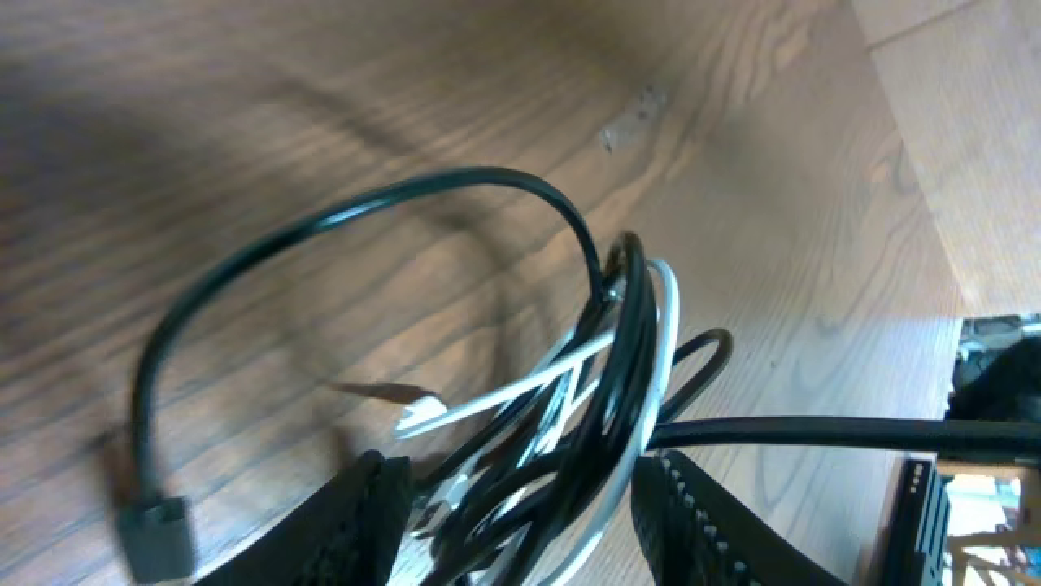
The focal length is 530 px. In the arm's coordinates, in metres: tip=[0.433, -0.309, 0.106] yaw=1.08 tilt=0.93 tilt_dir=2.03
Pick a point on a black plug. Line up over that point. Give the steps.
Black plug: pixel (153, 528)
Going straight down, the gripper lands at: (318, 454)
Offset right in the picture ≈ -0.045 m
Offset up in the picture ≈ -0.020 m
Picture right, in the arm's axes = (cos(yaw), sin(yaw)) = (cos(1.08), sin(1.08)) = (0.471, 0.882)
Picture up, in the arm's axes = (-sin(yaw), cos(yaw)) = (-0.882, 0.471)
Move = offset right × picture right + offset up × picture up = -0.045 × (0.471, 0.882) + (-0.020) × (-0.882, 0.471) = (-0.004, -0.049) m
New position = tip + move = (0.433, -0.309) + (-0.004, -0.049) = (0.429, -0.358) m
Distance to move = √((-0.004)² + (-0.049)²) = 0.049 m
Lined up before the move (within 0.02 m)? 0.049 ≥ 0.02, so no
